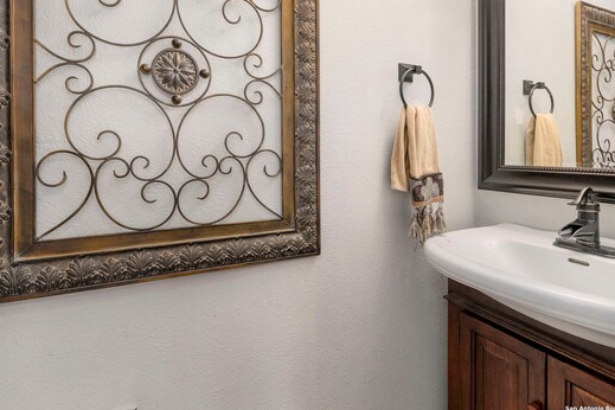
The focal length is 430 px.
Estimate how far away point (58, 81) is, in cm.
91.0
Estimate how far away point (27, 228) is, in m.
0.885
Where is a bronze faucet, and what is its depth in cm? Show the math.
Pixel: (585, 229)
Edges: (576, 197), (596, 255)
Apparent size = √((596 − 576)² + (255 − 197)²) = 61 px
Actual size ≈ 14.9 cm
Depth = focal length × actual size ÷ apparent size = 430 × 14.9 ÷ 61 = 105.0 cm
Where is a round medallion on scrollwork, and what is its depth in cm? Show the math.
Pixel: (174, 71)
Edges: (154, 58), (194, 84)
Apparent size = √((194 − 154)² + (84 − 58)²) = 48 px
Actual size ≈ 11.1 cm
Depth = focal length × actual size ÷ apparent size = 430 × 11.1 ÷ 48 = 99.4 cm
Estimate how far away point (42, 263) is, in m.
0.895
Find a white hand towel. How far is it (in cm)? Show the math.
Pixel: (418, 171)
Edges: (410, 106), (425, 241)
Apparent size = √((425 − 410)² + (241 − 106)²) = 136 px
Actual size ≈ 38.4 cm
Depth = focal length × actual size ÷ apparent size = 430 × 38.4 ÷ 136 = 121.4 cm
